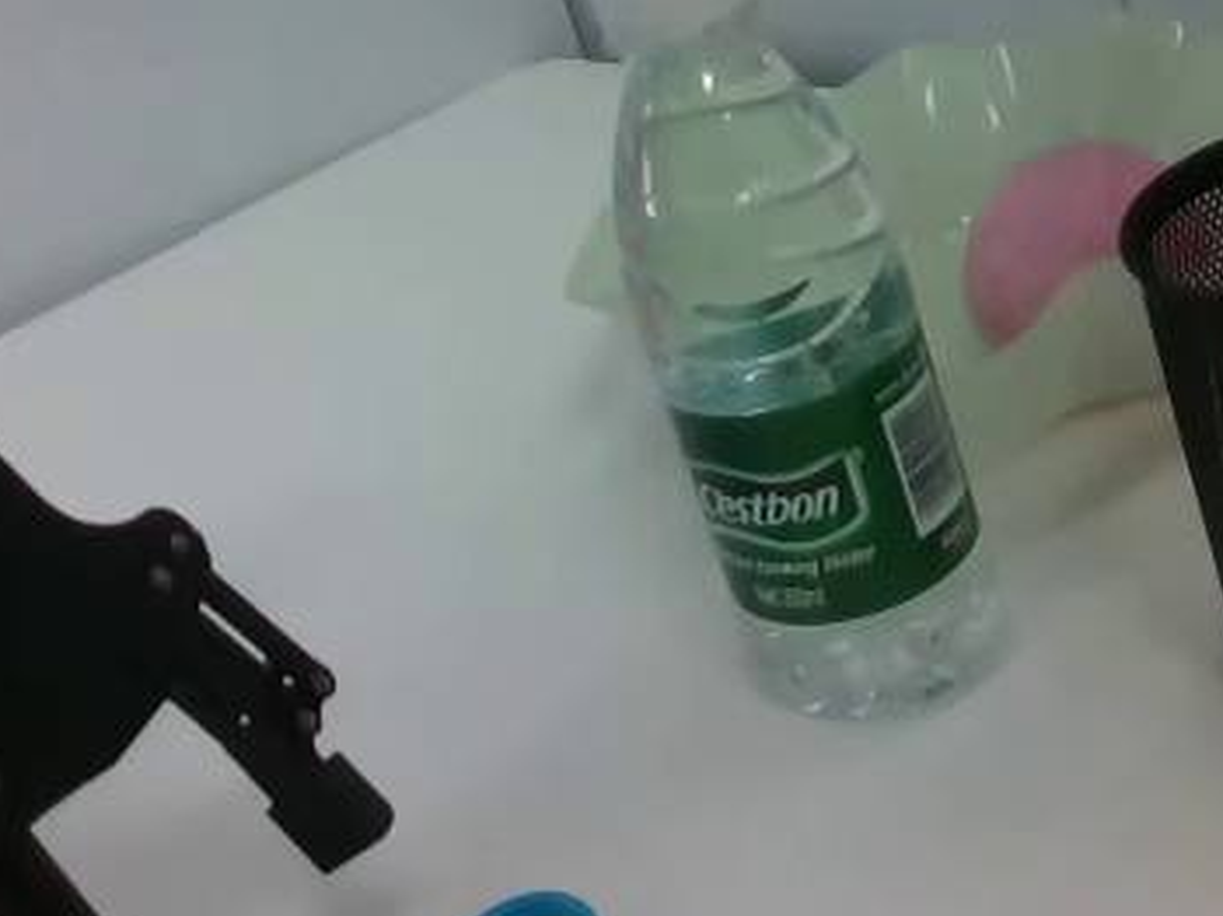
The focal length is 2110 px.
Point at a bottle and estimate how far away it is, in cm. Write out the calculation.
Pixel: (766, 281)
Opposite edges: (653, 360), (905, 278)
Size in the image = √((905 − 653)² + (360 − 278)²) = 265 px
Real size ≈ 5.7 cm
Distance = focal length × real size / size in the image = 2110 × 5.7 / 265 = 45.4 cm
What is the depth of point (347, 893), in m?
0.471
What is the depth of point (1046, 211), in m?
0.564
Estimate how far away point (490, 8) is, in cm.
103.4
